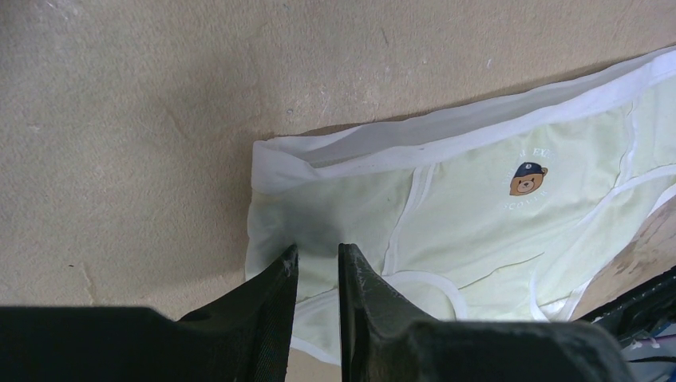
The distance between the lens and the spot at [68, 172] is 0.10 metres.
Straight-line distance, the spot at [556, 151] to the spot at [307, 104]: 0.14 metres.
When the spot at [562, 94] and the spot at [59, 56] are compared by distance to the camera, the closer is the spot at [59, 56].
The photo places the spot at [556, 151] at a depth of 0.18 metres.
Seen from the camera, of the spot at [300, 263] and the spot at [307, 104] the further one is the spot at [300, 263].
From where the picture was taken, the spot at [52, 205] is about 0.10 metres away.
